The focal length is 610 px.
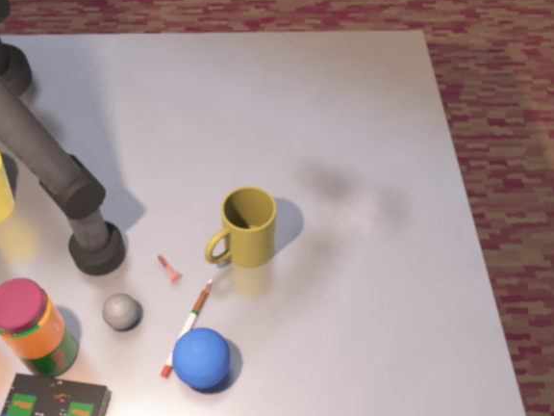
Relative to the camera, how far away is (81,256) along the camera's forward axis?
0.759 metres

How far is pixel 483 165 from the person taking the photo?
5.582 feet

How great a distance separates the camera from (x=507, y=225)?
5.204ft

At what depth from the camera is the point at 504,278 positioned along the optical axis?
58.93 inches

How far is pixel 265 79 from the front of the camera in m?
1.000

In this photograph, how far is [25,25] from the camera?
6.588 ft

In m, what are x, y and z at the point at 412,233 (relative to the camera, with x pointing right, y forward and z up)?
(0.183, 0.833, -0.035)

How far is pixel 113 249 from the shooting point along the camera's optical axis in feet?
2.513

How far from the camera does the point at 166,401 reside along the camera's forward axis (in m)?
0.694

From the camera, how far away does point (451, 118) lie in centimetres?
180.0
